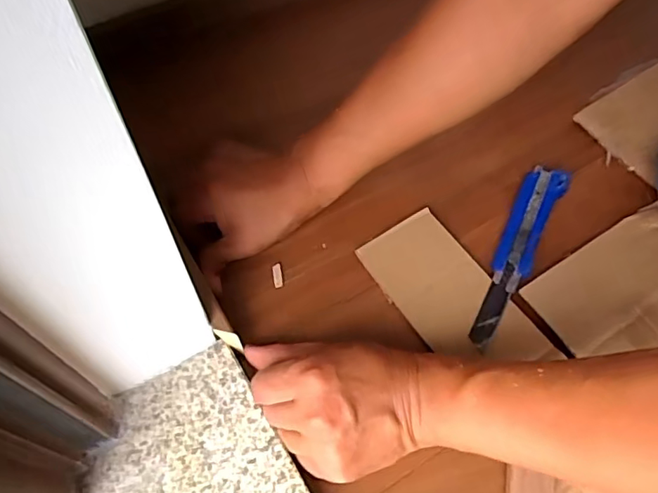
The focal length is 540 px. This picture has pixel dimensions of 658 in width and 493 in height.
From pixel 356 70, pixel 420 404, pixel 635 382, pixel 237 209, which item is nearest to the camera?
pixel 635 382

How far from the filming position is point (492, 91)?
1.274 feet

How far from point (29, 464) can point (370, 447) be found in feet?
0.718

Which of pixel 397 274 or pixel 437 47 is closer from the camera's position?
pixel 437 47

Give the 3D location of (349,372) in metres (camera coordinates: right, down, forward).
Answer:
(0.013, 0.080, 0.345)

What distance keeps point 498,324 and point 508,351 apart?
0.022 metres

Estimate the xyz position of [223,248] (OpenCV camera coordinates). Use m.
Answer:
(-0.087, 0.002, 0.446)

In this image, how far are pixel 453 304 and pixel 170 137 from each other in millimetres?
326

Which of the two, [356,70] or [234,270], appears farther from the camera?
[356,70]

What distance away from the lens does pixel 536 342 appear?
1.389 ft

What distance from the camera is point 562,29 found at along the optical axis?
35.9cm

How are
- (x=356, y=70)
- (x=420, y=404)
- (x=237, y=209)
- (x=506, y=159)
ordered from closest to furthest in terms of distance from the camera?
(x=420, y=404) → (x=237, y=209) → (x=506, y=159) → (x=356, y=70)

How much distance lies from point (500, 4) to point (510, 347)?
0.815ft

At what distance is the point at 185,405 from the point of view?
38.1cm

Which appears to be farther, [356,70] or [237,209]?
[356,70]

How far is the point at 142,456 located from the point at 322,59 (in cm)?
44.5

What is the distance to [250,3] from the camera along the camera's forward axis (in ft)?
1.883

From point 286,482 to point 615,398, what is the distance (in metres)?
0.209

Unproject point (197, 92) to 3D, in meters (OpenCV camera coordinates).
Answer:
(-0.136, -0.160, 0.562)

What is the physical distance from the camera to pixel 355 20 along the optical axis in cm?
61.5

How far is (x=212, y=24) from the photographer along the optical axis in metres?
0.560

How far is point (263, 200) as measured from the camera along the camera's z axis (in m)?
0.432

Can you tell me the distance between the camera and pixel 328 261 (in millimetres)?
465
